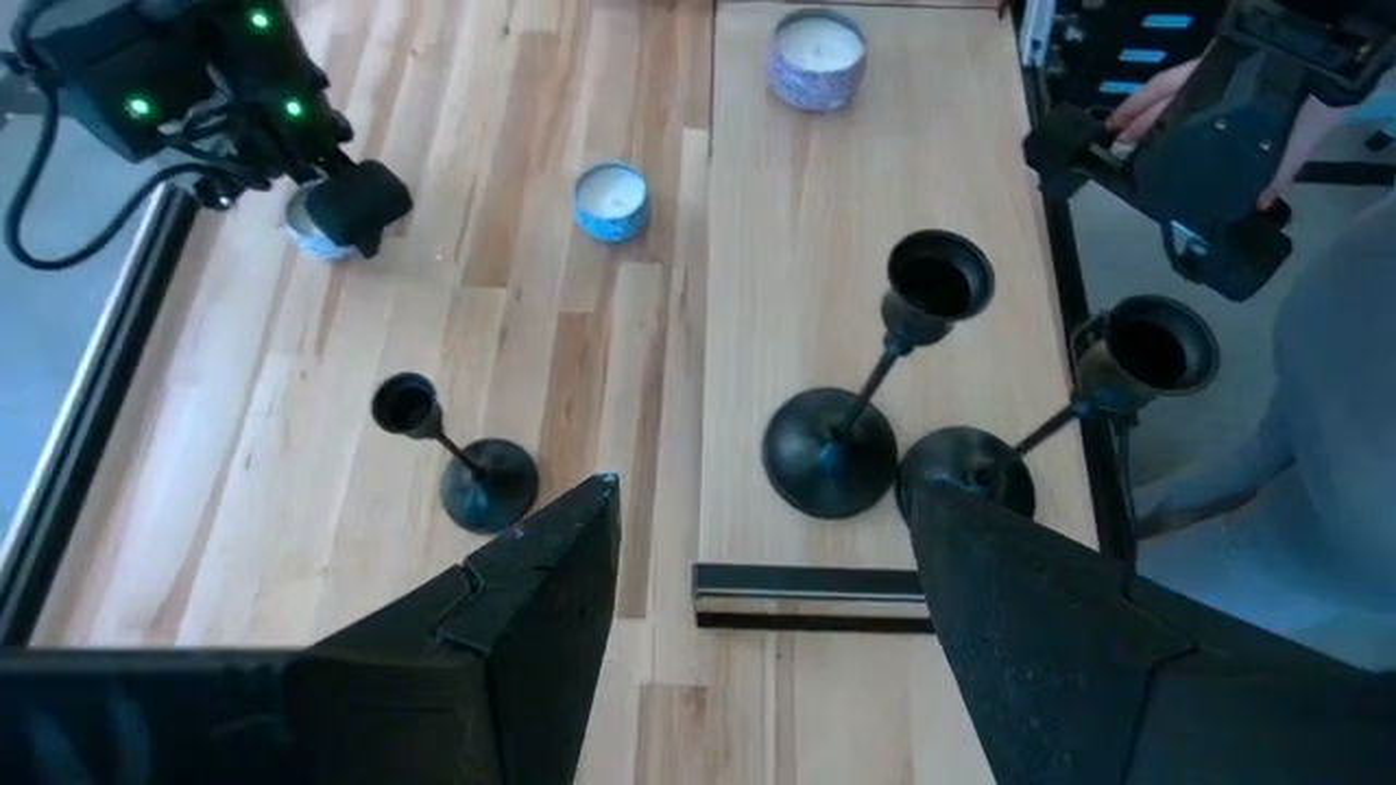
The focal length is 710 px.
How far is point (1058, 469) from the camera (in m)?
0.367
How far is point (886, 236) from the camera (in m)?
0.422
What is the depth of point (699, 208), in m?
0.609
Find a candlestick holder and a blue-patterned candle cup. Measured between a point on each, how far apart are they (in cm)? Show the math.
Candlestick holder: at (491, 469), depth ~ 49.8 cm
Blue-patterned candle cup: at (816, 57), depth ~ 43.7 cm
Difference in the image plane ~ 34.2 cm
Depth difference = 49.8 - 43.7 = 6.1 cm
Distance = sqrt(difference in the image plane**2 + depth difference**2) = sqrt(34.2**2 + 6.1**2) = 34.7 cm
